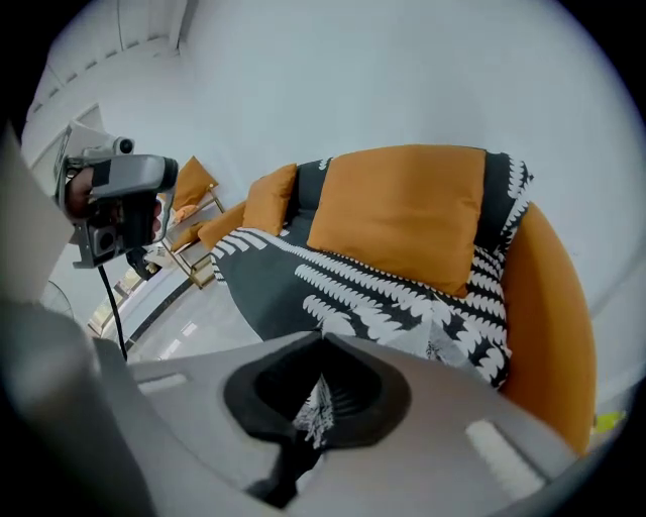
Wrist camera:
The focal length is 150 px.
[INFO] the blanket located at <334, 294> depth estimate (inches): 15
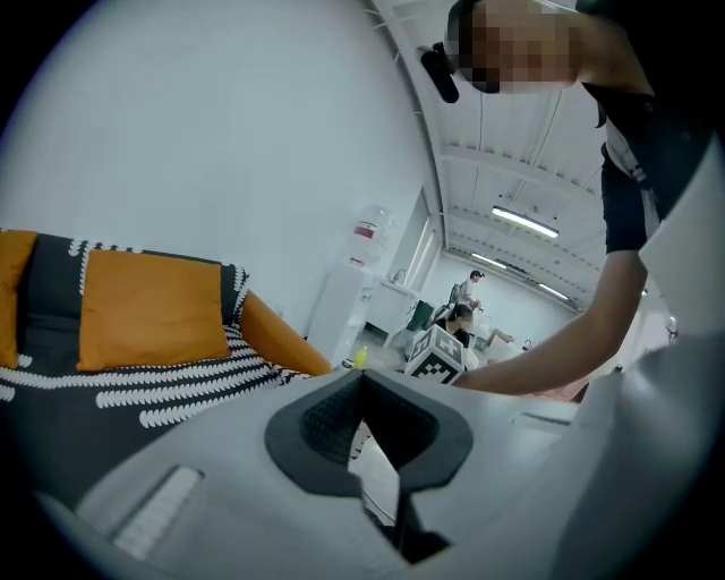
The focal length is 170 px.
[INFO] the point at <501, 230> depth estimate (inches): 118
